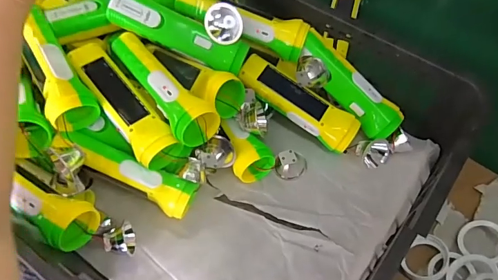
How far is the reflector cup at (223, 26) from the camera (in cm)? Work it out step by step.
Edges: (223, 2), (223, 45)
Physical size ≈ 5.1 cm
Apparent size = 45 − 2 = 43 px
Focal length ≈ 390 px
Depth = focal length × physical size / apparent size = 390 × 5.1 / 43 = 46.3 cm
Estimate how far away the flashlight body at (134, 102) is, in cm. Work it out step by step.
Edges: (78, 45), (176, 172)
Physical size ≈ 18.5 cm
Apparent size = √((176 − 78)² + (172 − 45)²) = 160 px
Depth = focal length × physical size / apparent size = 390 × 18.5 / 160 = 45.1 cm
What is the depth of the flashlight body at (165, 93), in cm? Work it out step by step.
Edges: (125, 31), (207, 140)
Physical size ≈ 15.2 cm
Apparent size = √((207 − 125)² + (140 − 31)²) = 136 px
Depth = focal length × physical size / apparent size = 390 × 15.2 / 136 = 43.6 cm
